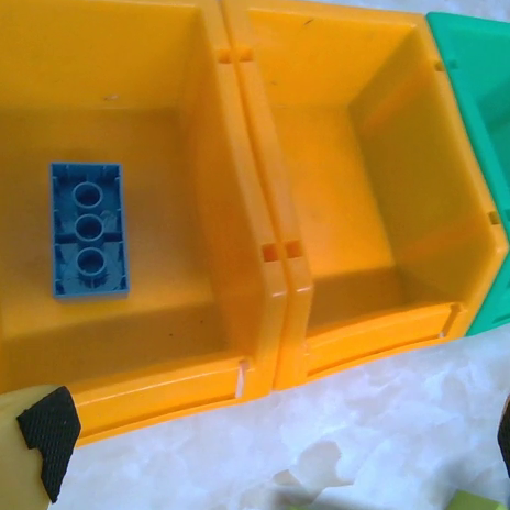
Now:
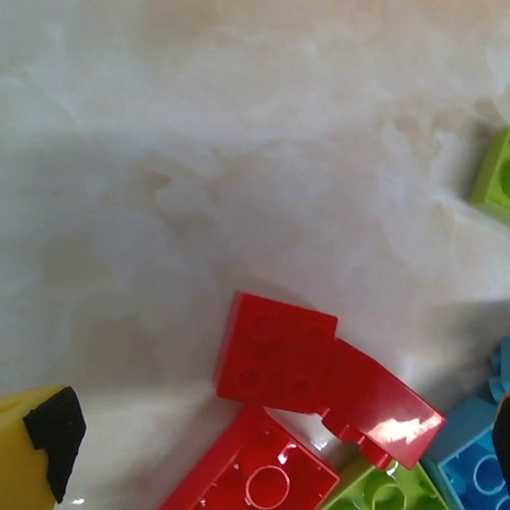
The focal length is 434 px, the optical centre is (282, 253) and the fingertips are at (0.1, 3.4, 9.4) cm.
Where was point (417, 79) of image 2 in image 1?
[224, 470]
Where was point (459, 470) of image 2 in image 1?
out of view
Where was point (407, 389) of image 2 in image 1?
out of view
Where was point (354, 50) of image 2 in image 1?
[170, 459]
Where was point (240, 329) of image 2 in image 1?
out of view
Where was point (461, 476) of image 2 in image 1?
out of view
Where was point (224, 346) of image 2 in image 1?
out of view
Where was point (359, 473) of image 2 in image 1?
out of view
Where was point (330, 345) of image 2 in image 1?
out of view
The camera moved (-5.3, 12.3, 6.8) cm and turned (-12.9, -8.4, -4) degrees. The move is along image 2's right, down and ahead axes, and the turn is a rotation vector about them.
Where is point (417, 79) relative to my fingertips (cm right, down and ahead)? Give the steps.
In image 1: (224, 470)
Lens distortion: small
Corrected for the turn = (224, 470) rotated by (12.9, 8.4, 4) degrees = (280, 355)
Parallax in y = 355 - 79 = 276 px
Pixels from centre = 355 - 253 = 102 px
Depth = (focal length · move down - pixels from centre · move ahead) / parallax = (434 · 12.3 - 102 · 6.8) / 276 = (5338.2 - 693.6) / 276 = 4644.6 / 276 = 16.8 cm
Right of the camera = (x - centre x) · depth / focal length = (417 - 282) · 16.8 / 434 = 5.2 cm
Down from the camera = (y - centre y) · depth / focal length = (79 - 253) · 16.8 / 434 = -6.7 cm
Offset = (right, down, depth) - fingertips = (5.2, -6.7, 16.8) - (0.1, 3.4, 9.4) = (5.1, -10.1, 7.4) cm
Would the fingertips close on that exact spot? no
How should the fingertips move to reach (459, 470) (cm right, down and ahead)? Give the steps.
In image 1: out of view, so can't triangulate
Depth by eye ≈ 14.8 cm
Right of the camera = (x - centre x) · depth / focal length = (459 - 282) · 14.8 / 434 = 6.0 cm
Down from the camera = (y - centre y) · depth / focal length = (470 - 253) · 14.8 / 434 = 7.4 cm
Offset = (right, down, depth) - fingertips = (6.0, 7.4, 14.8) - (0.1, 3.4, 9.4) = (5.9, 4.0, 5.4) cm
Would the fingertips close on that exact spot? no
